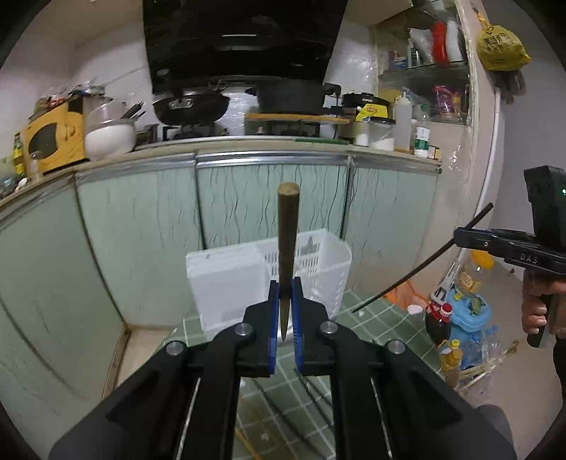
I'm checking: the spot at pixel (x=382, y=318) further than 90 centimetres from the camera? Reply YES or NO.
NO.
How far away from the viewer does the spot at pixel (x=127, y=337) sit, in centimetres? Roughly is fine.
Around 72 centimetres.
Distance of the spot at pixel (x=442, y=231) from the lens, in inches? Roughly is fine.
Around 28 inches.
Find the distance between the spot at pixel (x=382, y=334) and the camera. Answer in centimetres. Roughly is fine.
Around 38 centimetres.
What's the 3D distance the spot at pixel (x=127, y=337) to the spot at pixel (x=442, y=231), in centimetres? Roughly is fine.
Around 145 centimetres.
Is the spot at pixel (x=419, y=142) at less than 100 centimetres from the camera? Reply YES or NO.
YES.
